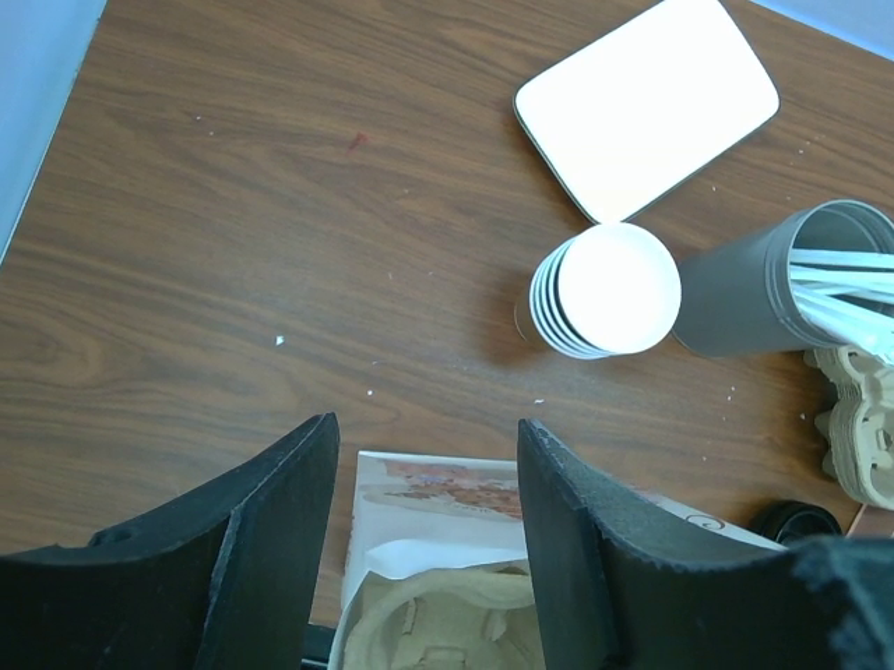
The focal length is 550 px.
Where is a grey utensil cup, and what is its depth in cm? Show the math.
Location: (736, 310)
Edge pixels: (779, 224), (789, 350)
Size in the image = √((789 - 779)² + (350 - 224)²) = 126 px
Physical size ≈ 9.7 cm
Depth = focal length · physical size / size in the image = 550 · 9.7 / 126 = 42.3 cm
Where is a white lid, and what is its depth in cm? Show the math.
Location: (619, 278)
Edge pixels: (619, 224), (619, 352)
Size in the image = 352 - 224 = 128 px
Physical size ≈ 8.6 cm
Depth = focal length · physical size / size in the image = 550 · 8.6 / 128 = 37.0 cm
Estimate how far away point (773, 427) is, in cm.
53.5
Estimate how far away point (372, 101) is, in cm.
49.5
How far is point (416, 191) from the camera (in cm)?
49.4
